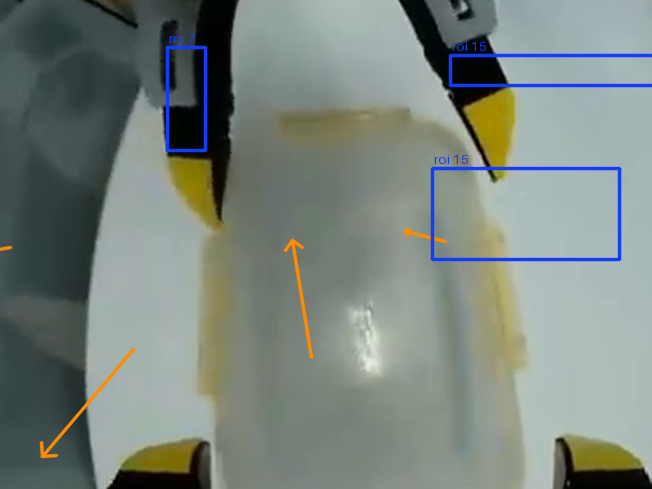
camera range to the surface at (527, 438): 152 mm
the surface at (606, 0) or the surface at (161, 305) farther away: The surface at (606, 0)
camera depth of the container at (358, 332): 188 mm
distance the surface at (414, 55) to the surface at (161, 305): 276 mm
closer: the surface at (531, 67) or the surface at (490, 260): The surface at (490, 260)
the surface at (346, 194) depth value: 224 mm
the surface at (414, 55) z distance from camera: 278 mm
